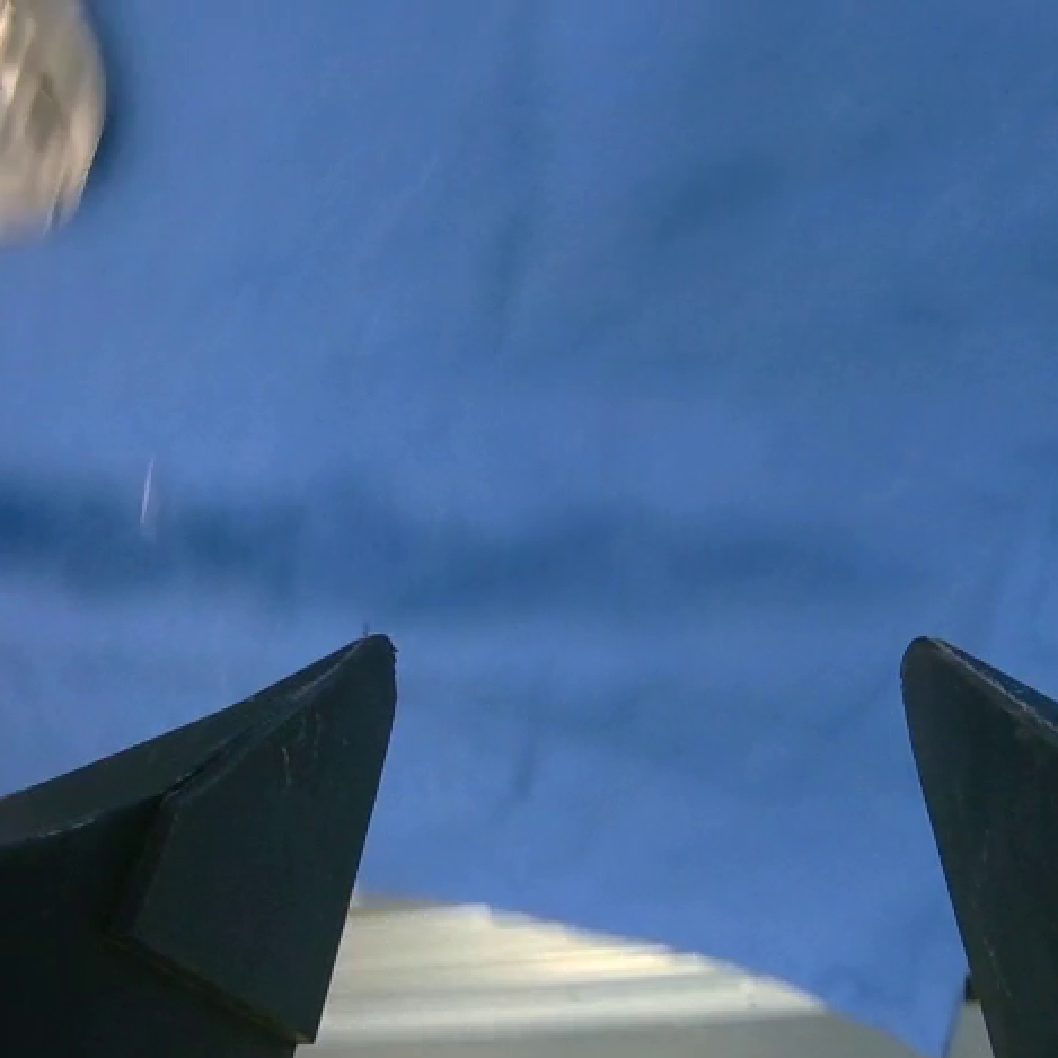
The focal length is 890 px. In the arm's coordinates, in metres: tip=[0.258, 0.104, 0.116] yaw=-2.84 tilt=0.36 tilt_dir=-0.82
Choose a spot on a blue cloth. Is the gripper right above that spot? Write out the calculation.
Blue cloth: at (655, 359)
Spot straight below the gripper: (715, 420)
Offset right in the image ≈ -0.016 m
Offset up in the image ≈ 0.016 m
Image right, in the arm's axes = (cos(yaw), sin(yaw)) = (cos(-2.84), sin(-2.84)) = (-0.955, -0.297)
Image up, in the arm's axes = (-sin(yaw), cos(yaw)) = (0.297, -0.955)
Move = offset right × image right + offset up × image up = -0.016 × (-0.955, -0.297) + 0.016 × (0.297, -0.955) = (0.020, -0.011) m
New position = tip + move = (0.258, 0.104) + (0.020, -0.011) = (0.278, 0.093) m
Length of the move = √(0.020² + (-0.011)²) = 0.023 m
Lined up (within 0.02 m)? 0.023 ≥ 0.02, so no
